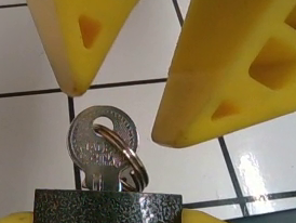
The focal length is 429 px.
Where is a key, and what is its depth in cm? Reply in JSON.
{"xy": [101, 138], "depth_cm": 10.1}
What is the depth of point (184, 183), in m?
0.274
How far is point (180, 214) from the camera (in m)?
0.086
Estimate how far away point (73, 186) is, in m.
0.274
